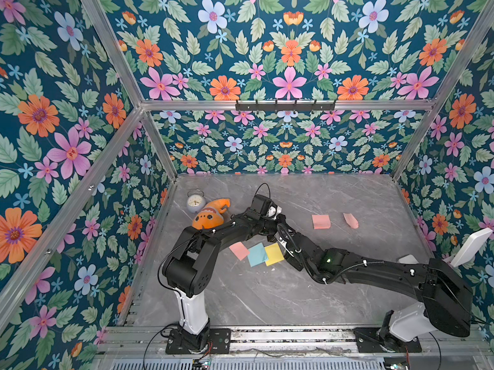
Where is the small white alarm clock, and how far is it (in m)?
(196, 202), 1.065 m
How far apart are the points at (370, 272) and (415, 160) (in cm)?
83.0
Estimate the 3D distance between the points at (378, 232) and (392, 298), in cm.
27.7
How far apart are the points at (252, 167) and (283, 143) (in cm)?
21.9
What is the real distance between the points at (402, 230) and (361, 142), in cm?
44.0
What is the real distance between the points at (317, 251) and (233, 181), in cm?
70.2
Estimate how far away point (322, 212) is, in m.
1.083
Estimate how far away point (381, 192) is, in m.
1.160
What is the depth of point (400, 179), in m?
1.235
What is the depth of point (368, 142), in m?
1.115
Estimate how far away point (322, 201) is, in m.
1.125
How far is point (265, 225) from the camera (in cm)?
80.1
